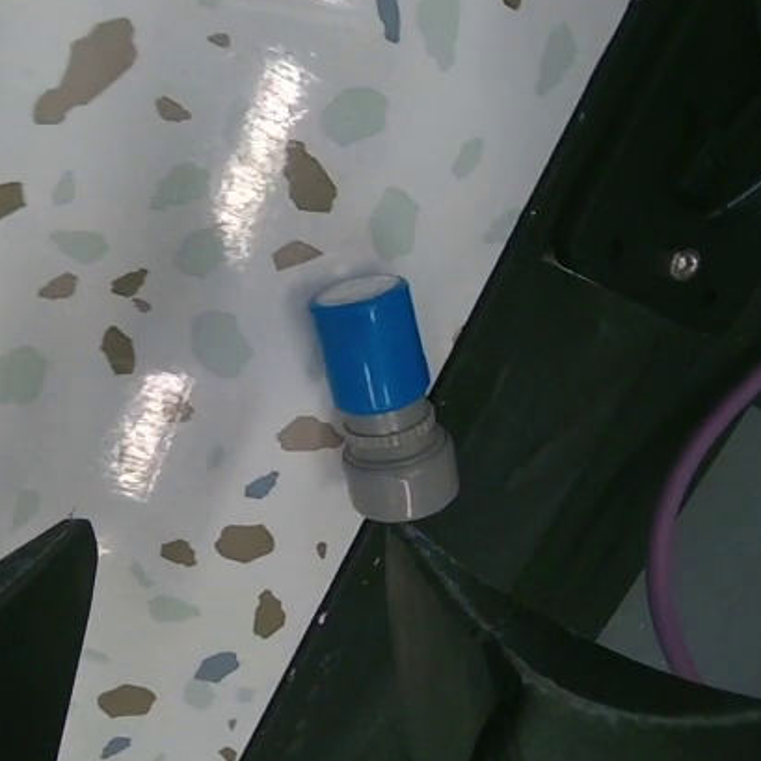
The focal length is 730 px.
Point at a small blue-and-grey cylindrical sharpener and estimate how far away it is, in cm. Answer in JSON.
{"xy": [400, 462], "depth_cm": 19.8}
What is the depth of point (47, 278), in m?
0.186
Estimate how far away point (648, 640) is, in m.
0.287
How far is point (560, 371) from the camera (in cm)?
23.0
